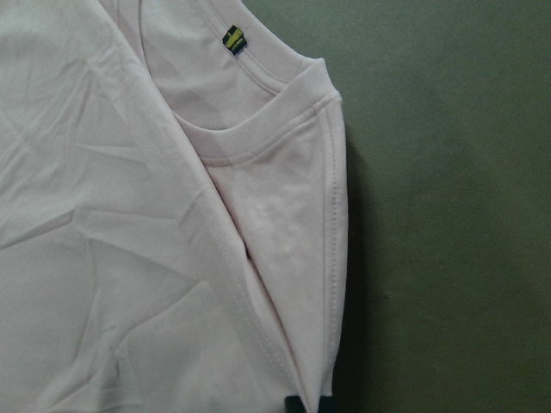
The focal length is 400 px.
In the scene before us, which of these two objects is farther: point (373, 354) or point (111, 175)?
point (111, 175)

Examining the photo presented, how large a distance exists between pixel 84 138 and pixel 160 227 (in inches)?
3.30

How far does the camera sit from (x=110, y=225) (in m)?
0.25

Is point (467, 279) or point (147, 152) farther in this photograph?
point (147, 152)

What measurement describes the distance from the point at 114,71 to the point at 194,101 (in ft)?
0.21

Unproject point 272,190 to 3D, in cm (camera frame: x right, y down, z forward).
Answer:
(-0.2, -0.8, 21.3)

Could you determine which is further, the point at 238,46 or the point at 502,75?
the point at 238,46

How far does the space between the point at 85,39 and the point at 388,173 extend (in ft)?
0.72

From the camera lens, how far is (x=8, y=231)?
27.6 cm

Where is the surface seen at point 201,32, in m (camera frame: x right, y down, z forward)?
(-0.046, -0.106, 0.245)

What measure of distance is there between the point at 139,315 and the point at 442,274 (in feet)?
0.57

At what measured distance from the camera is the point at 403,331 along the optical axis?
0.653 ft

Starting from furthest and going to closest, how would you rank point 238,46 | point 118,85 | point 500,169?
point 118,85 → point 238,46 → point 500,169

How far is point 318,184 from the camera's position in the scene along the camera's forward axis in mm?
198

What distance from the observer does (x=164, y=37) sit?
0.25 m

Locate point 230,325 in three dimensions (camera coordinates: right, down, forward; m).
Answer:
(-0.025, 0.066, 0.218)

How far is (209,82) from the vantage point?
0.788 feet

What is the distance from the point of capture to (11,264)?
274 millimetres

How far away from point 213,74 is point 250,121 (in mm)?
43

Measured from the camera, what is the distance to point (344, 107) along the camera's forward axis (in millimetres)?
216

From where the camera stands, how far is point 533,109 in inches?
7.47

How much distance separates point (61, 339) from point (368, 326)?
0.20m

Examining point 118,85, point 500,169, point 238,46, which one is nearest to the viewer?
point 500,169
